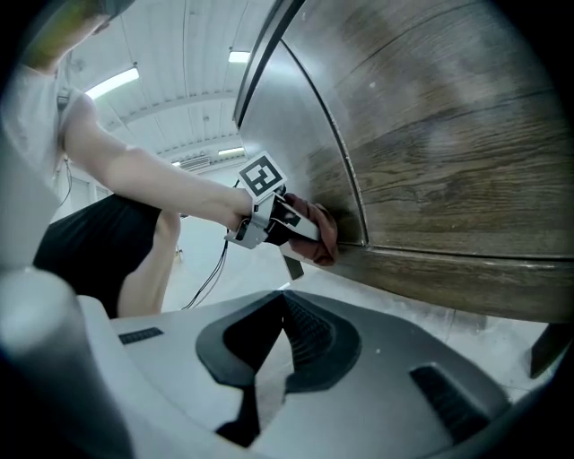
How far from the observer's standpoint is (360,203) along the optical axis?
0.619 ft

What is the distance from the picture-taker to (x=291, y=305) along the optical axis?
0.303ft

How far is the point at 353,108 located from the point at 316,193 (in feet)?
0.522

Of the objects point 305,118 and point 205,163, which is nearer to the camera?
point 305,118

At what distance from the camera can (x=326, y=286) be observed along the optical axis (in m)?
0.448

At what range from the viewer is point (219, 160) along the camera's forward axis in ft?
14.404

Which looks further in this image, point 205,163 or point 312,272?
point 205,163

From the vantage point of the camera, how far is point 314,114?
0.187 m

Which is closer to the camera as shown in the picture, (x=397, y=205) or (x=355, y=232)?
(x=397, y=205)

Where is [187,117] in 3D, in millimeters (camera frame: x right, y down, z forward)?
(-2232, -2494, 2207)

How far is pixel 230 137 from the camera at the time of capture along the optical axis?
3.669 m

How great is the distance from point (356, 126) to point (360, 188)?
3.39 inches

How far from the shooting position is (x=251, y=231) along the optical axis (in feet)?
0.752

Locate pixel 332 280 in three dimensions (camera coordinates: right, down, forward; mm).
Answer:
(172, 197, 466)

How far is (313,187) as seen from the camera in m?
0.264

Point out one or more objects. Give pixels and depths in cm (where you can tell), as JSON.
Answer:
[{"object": "cloth", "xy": [328, 235], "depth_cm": 22.5}, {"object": "plinth", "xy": [467, 277]}, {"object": "cabinet leg", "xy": [543, 345]}, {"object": "cabinet door", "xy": [448, 170]}]

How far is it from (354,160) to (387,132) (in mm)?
59

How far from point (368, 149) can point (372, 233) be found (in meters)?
0.121
